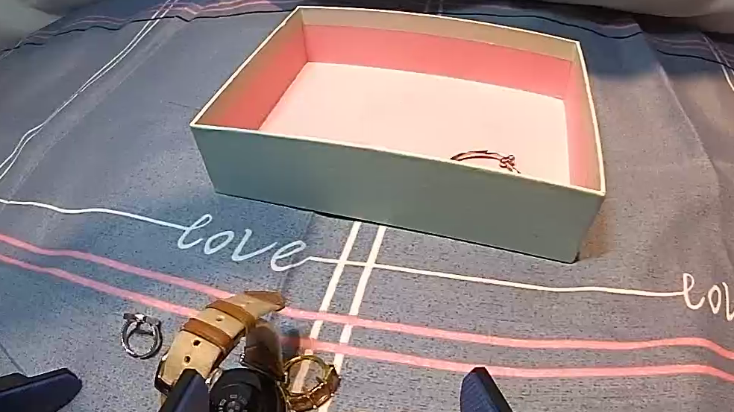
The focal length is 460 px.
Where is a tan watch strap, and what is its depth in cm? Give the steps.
Position in the image: (218, 326)
Edges: (195, 316), (229, 352)
Span in pixels = sqrt((229 - 195)^2 + (352 - 316)^2) = 50 px
Physical span: about 1.6 cm
Distance = focal length * physical span / span in pixels = 460 * 1.6 / 50 = 14.7 cm
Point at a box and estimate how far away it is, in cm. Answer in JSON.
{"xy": [347, 115], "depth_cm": 28.8}
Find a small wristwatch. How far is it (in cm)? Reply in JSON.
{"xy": [251, 400], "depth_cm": 16.8}
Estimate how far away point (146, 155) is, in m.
0.28
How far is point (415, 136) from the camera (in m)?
0.27
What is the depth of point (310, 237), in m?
0.23
